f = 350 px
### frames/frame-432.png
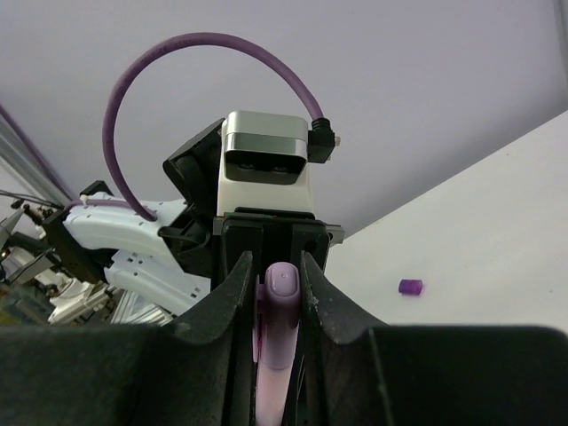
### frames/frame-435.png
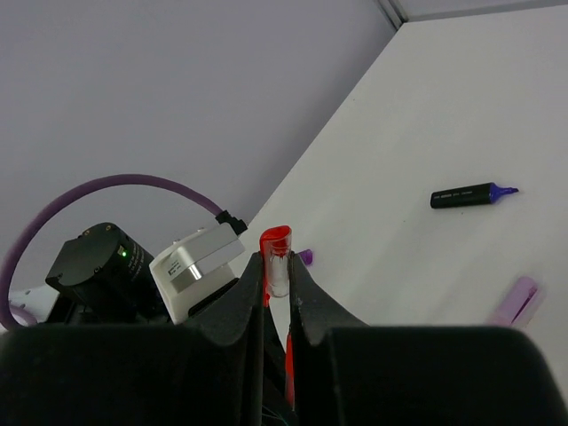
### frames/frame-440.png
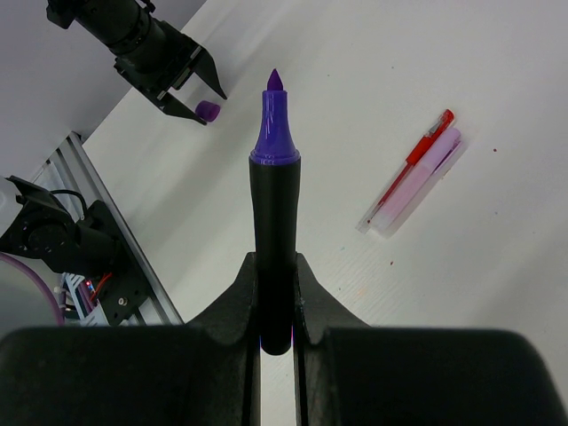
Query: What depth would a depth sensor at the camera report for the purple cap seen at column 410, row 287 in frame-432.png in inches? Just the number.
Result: 21.2
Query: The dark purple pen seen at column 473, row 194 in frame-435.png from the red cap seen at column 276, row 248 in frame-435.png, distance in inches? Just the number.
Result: 14.1
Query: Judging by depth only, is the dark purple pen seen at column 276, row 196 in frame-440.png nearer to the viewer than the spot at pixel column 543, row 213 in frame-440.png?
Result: Yes.
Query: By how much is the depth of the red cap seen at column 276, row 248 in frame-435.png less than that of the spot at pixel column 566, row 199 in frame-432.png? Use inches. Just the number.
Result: 15.1
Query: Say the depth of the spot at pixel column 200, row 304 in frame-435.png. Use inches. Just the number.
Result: 9.6
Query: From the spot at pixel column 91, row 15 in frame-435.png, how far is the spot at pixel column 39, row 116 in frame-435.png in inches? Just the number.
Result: 7.4
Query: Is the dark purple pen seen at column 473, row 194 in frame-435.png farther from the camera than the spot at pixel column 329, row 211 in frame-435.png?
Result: No.
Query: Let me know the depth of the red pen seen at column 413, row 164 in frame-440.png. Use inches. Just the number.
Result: 13.2
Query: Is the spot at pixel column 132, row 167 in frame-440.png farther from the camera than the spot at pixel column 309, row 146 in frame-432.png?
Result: Yes.
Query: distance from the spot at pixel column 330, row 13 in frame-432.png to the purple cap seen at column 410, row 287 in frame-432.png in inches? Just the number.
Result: 19.2
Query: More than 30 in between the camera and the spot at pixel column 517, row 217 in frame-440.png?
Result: No.
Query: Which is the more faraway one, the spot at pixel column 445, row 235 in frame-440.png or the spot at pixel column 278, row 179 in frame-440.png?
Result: spot at pixel column 445, row 235 in frame-440.png
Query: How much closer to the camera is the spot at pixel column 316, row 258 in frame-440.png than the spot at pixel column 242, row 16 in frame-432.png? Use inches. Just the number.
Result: 9.7
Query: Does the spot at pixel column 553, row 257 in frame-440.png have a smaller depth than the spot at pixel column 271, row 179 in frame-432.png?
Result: No.
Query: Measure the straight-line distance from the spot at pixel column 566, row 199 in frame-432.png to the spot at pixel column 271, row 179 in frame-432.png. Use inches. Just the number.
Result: 21.6
